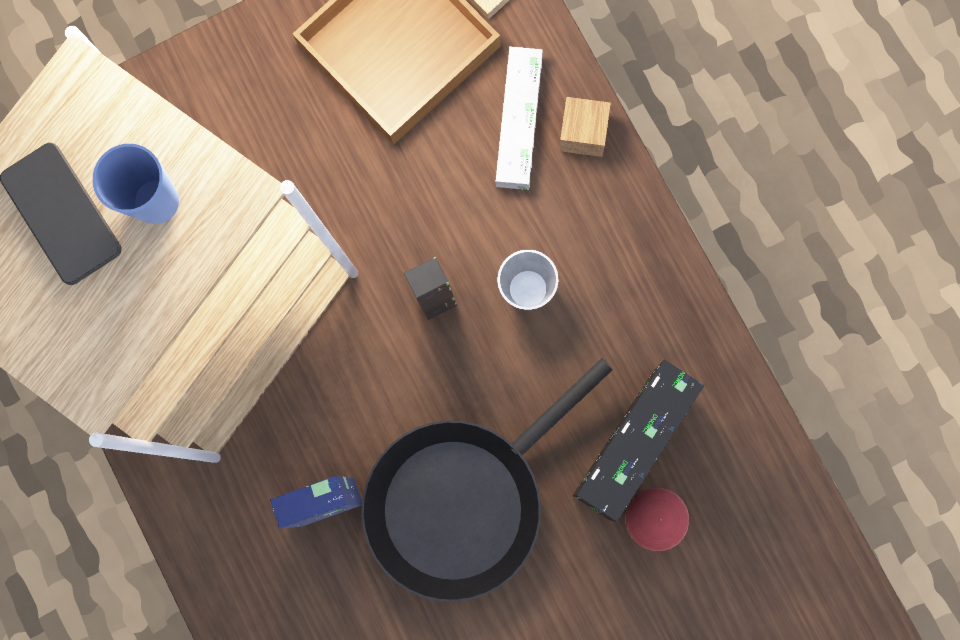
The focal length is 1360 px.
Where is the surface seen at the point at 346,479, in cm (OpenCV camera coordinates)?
(-17.5, 20.9, 177.9)

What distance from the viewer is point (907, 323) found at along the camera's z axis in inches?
103.38

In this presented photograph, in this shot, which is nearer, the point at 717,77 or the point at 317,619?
the point at 317,619

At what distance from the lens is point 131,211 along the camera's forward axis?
1.288m

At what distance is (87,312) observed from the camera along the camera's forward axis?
137.9 cm

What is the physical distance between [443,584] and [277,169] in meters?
0.626

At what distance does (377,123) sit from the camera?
189.4cm

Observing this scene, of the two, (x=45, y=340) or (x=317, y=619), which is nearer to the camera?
(x=45, y=340)

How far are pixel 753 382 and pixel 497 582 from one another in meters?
0.443

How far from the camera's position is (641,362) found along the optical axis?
187.3 cm

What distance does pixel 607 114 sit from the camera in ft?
6.101

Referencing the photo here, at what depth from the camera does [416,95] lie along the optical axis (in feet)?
6.342

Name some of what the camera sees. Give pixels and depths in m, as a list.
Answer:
- cup (135, 184): 1.378 m
- box (519, 118): 1.890 m

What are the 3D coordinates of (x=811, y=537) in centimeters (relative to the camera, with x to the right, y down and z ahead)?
(44.7, 29.3, 183.3)

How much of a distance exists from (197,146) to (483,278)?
592 mm

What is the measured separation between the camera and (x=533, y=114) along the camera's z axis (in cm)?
189.0

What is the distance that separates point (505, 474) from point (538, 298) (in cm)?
24.7

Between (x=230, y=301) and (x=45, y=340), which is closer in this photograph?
(x=45, y=340)
